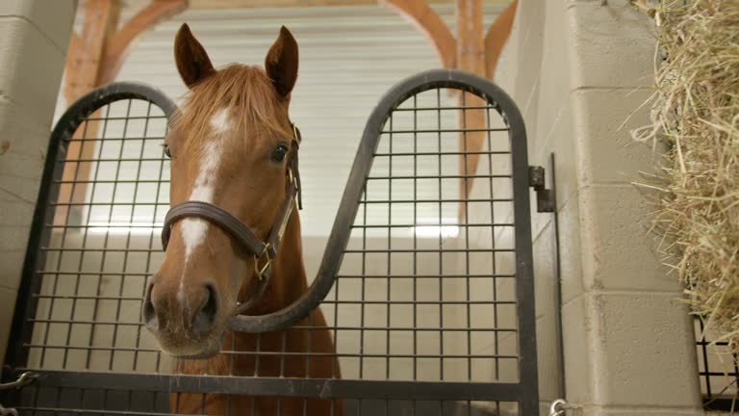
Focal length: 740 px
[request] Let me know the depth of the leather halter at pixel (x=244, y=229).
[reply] The leather halter at pixel (x=244, y=229) is at a depth of 126.9 centimetres.
